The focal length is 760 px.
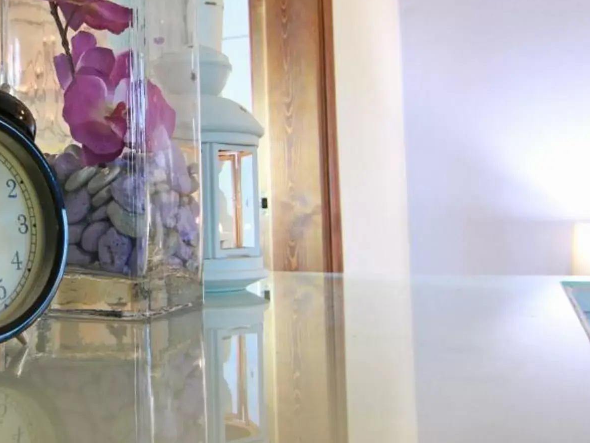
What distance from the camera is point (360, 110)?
2231mm

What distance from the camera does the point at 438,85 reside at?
3.04 m

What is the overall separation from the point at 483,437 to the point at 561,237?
279 cm

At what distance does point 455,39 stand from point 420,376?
2777 millimetres

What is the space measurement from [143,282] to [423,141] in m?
2.58

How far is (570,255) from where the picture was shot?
2928 mm

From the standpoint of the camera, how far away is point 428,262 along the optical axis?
121 inches

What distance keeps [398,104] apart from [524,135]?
0.44 meters

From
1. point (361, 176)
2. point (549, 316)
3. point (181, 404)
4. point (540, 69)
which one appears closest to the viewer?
point (181, 404)

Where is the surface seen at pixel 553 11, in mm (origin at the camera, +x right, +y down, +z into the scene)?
(890, -756, 2974)

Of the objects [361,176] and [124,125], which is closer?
[124,125]

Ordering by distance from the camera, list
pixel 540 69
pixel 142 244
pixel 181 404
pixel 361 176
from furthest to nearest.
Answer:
pixel 540 69
pixel 361 176
pixel 142 244
pixel 181 404

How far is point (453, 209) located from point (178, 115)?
2.47 m

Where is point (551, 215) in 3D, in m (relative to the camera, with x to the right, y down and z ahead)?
(0.86, -0.03, 2.97)

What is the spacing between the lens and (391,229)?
2.67 m

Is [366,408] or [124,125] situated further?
[124,125]

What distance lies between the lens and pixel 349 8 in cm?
212

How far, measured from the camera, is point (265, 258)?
1860 mm

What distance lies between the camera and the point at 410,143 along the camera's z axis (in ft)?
9.98

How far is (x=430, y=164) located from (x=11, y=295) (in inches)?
106

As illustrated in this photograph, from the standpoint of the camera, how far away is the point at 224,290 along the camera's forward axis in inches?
31.5

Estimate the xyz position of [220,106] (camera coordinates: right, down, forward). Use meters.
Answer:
(-0.08, -0.12, 0.79)

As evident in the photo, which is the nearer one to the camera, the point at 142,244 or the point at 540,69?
the point at 142,244
